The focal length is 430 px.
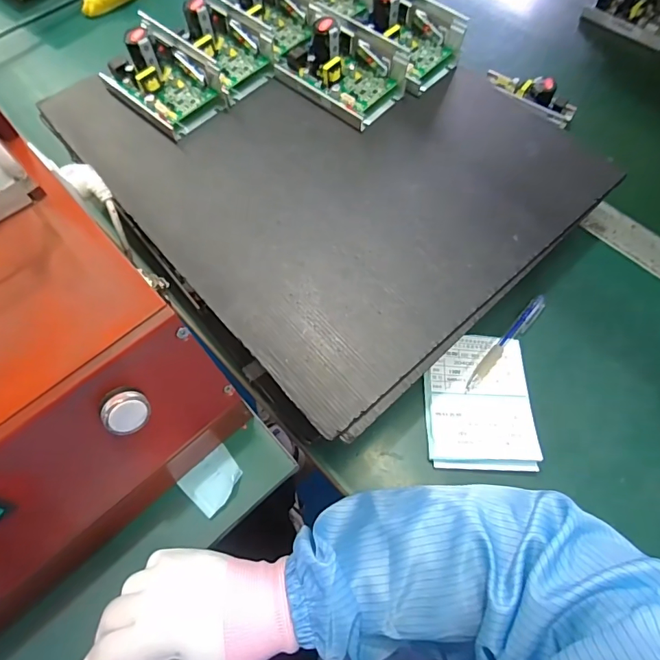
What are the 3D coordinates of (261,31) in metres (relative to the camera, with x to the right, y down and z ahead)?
(-0.074, -0.322, 0.468)

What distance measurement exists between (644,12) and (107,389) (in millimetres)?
854

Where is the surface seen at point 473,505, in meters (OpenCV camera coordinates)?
(0.106, 0.131, 0.323)

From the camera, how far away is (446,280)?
15.39 inches

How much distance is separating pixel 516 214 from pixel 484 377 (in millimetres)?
160

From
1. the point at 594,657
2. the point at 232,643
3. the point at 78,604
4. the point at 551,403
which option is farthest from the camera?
the point at 551,403

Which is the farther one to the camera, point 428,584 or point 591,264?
point 591,264

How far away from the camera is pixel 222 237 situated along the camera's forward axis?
1.338 feet

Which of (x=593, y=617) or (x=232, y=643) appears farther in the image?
(x=232, y=643)

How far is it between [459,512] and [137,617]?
0.24m

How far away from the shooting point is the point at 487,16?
0.68 metres

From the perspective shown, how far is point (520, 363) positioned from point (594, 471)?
11.2cm

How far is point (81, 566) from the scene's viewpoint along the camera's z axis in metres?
0.35

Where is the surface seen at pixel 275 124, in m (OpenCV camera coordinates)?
(-0.059, -0.222, 0.469)

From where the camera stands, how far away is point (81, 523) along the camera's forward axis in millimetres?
317

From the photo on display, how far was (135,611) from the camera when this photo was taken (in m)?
0.30

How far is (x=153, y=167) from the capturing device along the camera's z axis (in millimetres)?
448

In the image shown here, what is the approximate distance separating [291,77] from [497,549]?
488 mm

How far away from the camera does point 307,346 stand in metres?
0.36

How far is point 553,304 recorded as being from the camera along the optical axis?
0.45 m

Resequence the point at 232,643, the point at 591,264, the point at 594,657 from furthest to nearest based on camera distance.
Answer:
the point at 591,264 → the point at 232,643 → the point at 594,657

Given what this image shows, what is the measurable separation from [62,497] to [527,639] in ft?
1.02

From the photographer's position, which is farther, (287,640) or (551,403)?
(551,403)
